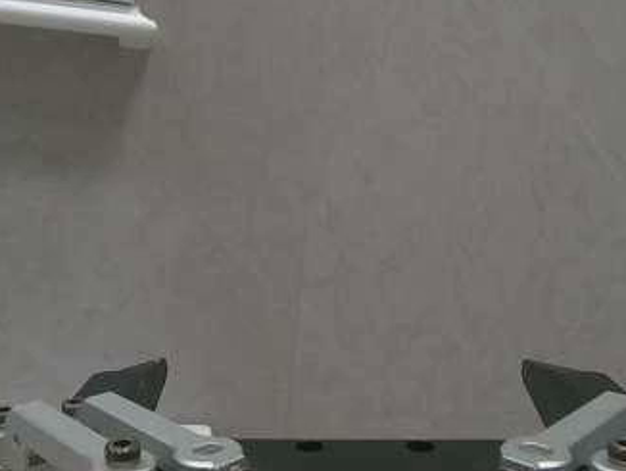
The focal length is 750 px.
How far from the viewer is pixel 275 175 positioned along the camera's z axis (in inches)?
26.21

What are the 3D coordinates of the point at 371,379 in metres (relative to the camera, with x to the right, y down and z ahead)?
(0.055, 0.136, 0.720)

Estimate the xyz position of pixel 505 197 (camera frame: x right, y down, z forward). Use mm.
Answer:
(180, -37, 706)

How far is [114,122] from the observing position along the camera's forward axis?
633mm

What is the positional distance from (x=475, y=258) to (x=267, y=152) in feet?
0.724

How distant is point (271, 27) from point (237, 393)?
0.332 metres

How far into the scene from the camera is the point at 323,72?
654mm

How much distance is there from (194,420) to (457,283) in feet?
0.907

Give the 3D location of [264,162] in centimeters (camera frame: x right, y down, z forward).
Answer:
(-4.4, -6.5, 66.1)

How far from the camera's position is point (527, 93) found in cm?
69.1

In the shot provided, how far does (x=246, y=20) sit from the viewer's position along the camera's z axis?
634 millimetres

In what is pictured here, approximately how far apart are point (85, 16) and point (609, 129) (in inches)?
19.11

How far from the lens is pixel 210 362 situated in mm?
692

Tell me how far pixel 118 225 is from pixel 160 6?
0.625 feet

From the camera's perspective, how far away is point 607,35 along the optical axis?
2.280 ft

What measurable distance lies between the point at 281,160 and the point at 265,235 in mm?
69

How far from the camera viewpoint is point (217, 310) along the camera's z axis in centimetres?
68.2

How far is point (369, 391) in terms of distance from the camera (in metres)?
0.722
